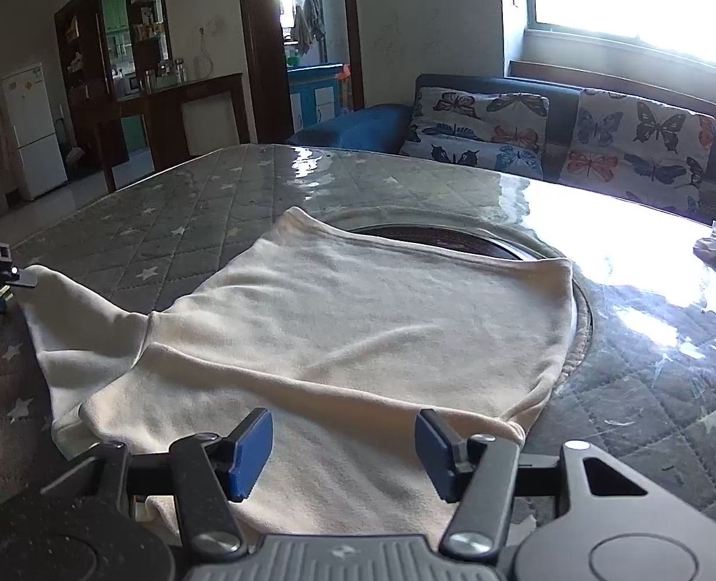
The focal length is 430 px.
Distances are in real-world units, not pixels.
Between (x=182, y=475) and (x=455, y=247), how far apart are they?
0.361 m

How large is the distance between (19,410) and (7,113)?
15.635 feet

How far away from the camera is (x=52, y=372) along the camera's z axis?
0.252 metres

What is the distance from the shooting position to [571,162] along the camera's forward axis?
157.5 centimetres

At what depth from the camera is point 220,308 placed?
1.067 ft

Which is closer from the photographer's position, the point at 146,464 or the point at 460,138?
the point at 146,464

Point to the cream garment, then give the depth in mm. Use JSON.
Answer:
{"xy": [343, 330], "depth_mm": 302}

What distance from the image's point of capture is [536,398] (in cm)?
21.5

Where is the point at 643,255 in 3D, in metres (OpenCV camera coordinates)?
(0.299, -0.041, 0.375)

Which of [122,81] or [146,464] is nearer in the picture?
[146,464]

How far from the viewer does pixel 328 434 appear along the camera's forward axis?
8.50 inches

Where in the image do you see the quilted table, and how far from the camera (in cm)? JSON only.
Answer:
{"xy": [690, 422], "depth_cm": 19.7}

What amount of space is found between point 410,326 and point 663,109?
1737 millimetres

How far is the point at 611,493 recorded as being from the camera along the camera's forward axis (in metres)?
0.069

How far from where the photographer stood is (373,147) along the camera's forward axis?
5.643ft

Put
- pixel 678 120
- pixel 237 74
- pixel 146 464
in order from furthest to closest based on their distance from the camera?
1. pixel 237 74
2. pixel 678 120
3. pixel 146 464

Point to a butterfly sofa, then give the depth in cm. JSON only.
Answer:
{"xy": [632, 145], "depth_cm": 140.0}

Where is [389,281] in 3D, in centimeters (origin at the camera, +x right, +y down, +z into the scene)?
(2.6, -0.7, 35.2)

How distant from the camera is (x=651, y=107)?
1.319 m

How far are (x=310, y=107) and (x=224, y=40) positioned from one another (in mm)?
1038
